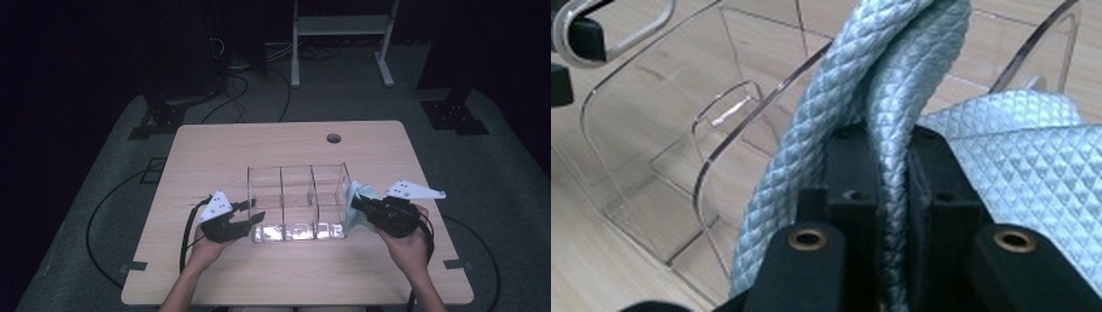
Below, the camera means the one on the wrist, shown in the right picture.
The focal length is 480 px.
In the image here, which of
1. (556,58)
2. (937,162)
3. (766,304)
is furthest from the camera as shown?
(556,58)

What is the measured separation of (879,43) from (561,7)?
240mm

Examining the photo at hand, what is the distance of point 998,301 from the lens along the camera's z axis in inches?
2.34

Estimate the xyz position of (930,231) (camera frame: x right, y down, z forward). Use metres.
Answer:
(0.016, 0.011, 0.073)

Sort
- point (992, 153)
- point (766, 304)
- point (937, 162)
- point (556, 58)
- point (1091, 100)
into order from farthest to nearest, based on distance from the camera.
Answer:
point (1091, 100) → point (556, 58) → point (992, 153) → point (937, 162) → point (766, 304)

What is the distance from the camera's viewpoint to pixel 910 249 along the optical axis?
83 mm

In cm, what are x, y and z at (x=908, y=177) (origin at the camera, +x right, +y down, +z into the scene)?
(1.5, 0.4, 8.9)

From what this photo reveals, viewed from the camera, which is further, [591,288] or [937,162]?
[591,288]

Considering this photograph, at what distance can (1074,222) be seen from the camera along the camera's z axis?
101mm

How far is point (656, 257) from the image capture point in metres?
0.301

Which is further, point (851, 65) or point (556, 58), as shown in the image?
point (556, 58)

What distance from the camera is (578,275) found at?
0.300 meters

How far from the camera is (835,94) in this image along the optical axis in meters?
0.089

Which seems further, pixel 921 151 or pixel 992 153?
pixel 992 153

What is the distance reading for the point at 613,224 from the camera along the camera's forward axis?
0.322m

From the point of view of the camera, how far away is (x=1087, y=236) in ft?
0.329

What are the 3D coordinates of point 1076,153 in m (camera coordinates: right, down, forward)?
(0.055, -0.001, 0.105)

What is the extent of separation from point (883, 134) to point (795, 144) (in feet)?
0.055

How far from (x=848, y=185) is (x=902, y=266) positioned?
0.063ft

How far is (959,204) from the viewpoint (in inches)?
2.83

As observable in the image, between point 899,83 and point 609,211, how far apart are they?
290mm
